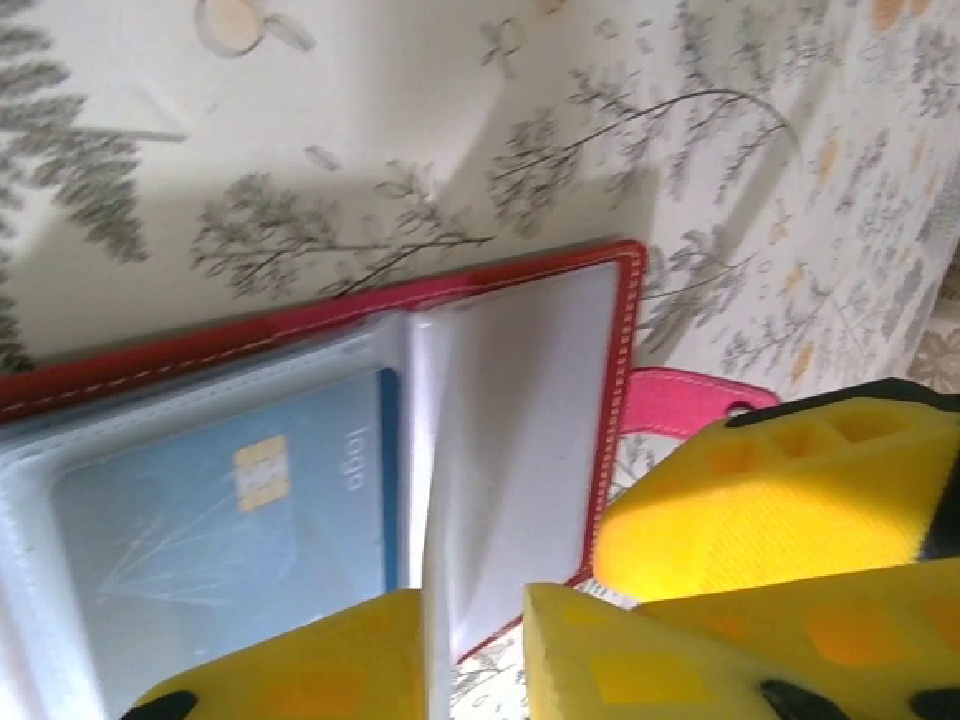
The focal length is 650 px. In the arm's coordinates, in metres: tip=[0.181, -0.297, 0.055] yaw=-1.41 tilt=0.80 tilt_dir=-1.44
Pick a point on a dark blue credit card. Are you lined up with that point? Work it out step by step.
Dark blue credit card: pixel (214, 513)
Where the gripper would land if it went straight down: (350, 525)
Offset right in the picture ≈ -0.022 m
Offset up in the picture ≈ 0.015 m
Picture right, in the arm's axes = (cos(yaw), sin(yaw)) = (cos(-1.41), sin(-1.41)) = (0.160, -0.987)
Picture up, in the arm's axes = (-sin(yaw), cos(yaw)) = (0.987, 0.160)
Move = offset right × picture right + offset up × picture up = -0.022 × (0.160, -0.987) + 0.015 × (0.987, 0.160) = (0.011, 0.024) m
Goal = tip + move = (0.181, -0.297) + (0.011, 0.024) = (0.192, -0.273) m
Distance to move = √(0.011² + 0.024²) = 0.026 m
Lined up (within 0.02 m)? 0.026 ≥ 0.02, so no
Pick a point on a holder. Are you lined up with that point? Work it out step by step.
Holder: pixel (264, 338)
Where the gripper would land if it went straight down: (350, 525)
Offset right in the picture ≈ -0.006 m
Offset up in the picture ≈ 0.035 m
Picture right, in the arm's axes = (cos(yaw), sin(yaw)) = (cos(-1.41), sin(-1.41)) = (0.160, -0.987)
Picture up, in the arm's axes = (-sin(yaw), cos(yaw)) = (0.987, 0.160)
Move = offset right × picture right + offset up × picture up = -0.006 × (0.160, -0.987) + 0.035 × (0.987, 0.160) = (0.034, 0.012) m
Goal = tip + move = (0.181, -0.297) + (0.034, 0.012) = (0.215, -0.285) m
Distance to move = √(0.034² + 0.012²) = 0.036 m
Lined up (within 0.02 m)? 0.036 ≥ 0.02, so no
